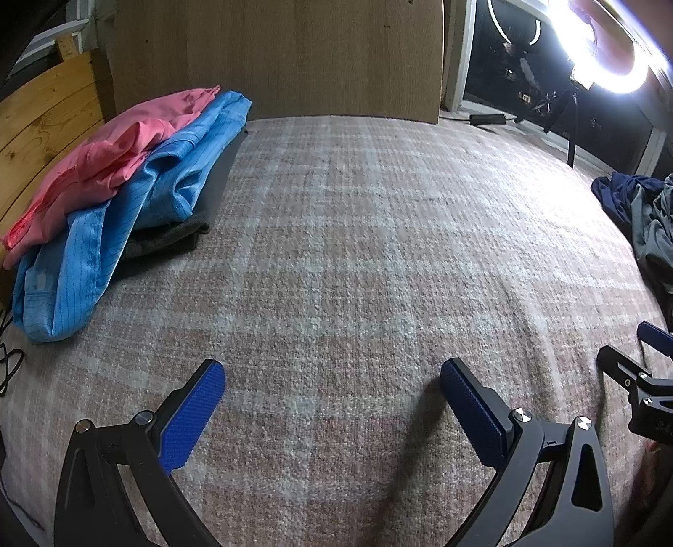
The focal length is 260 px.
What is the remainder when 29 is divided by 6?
The remainder is 5.
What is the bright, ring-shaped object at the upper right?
It is a ring light.
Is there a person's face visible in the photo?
No, none is visible.
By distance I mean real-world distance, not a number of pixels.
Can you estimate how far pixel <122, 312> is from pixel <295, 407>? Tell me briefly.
The 3D distance between pixel <295, 407> and pixel <122, 312> comes to 0.123 meters.
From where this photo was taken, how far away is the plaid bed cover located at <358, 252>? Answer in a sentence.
From the lens, the plaid bed cover located at <358, 252> is about 0.149 meters away.
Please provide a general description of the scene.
A wide surface covered with checked fabric fills most of the view, with folded pink, blue and dark cloth piled on the left and more dark cloth at the right edge. A bright ring-shaped lamp stands near a dark window at the upper right. Dark gripper jaws with blue pads extend into the view from the bottom.
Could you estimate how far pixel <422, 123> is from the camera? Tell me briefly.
Pixel <422, 123> sits 0.298 meters from the camera.
